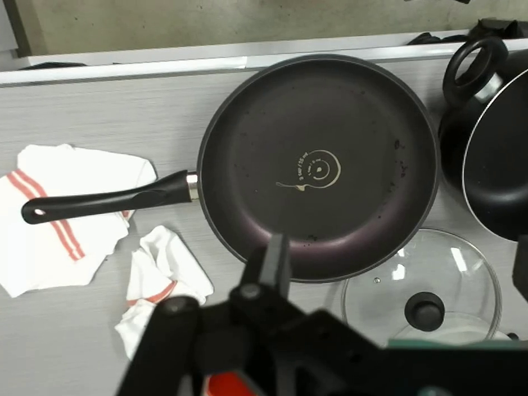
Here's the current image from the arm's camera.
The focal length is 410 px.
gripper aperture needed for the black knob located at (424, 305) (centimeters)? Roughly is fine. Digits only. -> 6
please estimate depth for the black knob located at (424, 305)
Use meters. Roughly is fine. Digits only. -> 0.61
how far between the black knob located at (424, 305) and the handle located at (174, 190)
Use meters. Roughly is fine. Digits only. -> 0.39
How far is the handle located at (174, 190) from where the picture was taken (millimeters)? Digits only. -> 513
